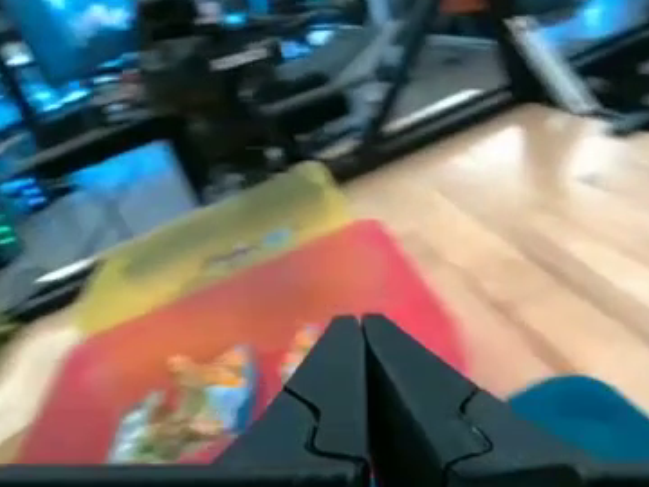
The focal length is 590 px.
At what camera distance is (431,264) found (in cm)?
49.5

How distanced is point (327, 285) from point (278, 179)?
26.3 centimetres

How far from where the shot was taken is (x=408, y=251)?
53.1 centimetres

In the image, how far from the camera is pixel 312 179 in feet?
2.110

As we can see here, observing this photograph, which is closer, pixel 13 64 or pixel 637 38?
pixel 637 38

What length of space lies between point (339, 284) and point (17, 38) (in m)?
1.018

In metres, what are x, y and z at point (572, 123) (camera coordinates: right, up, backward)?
(0.273, 0.133, -0.651)

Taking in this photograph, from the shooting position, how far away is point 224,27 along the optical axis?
0.560 metres

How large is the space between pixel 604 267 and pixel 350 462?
15.40 inches

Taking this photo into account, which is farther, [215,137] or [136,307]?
[215,137]

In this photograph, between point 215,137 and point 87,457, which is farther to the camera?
point 215,137

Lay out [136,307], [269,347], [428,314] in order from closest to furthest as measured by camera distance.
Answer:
[428,314] < [269,347] < [136,307]

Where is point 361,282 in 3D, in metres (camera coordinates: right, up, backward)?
(0.028, -0.029, -0.450)

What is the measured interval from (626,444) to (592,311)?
0.562 ft

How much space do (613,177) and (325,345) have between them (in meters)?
0.491

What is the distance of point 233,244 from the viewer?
0.642 m

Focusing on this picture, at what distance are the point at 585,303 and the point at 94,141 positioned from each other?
1072 mm

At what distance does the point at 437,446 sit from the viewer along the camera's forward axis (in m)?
0.063

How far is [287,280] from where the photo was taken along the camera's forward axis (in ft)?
1.454

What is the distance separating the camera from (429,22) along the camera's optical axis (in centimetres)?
74.4

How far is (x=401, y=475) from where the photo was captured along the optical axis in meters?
0.078

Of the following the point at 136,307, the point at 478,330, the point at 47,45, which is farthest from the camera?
the point at 47,45

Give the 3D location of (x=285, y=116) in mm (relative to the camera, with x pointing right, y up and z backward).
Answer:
(-71, 228, -1040)
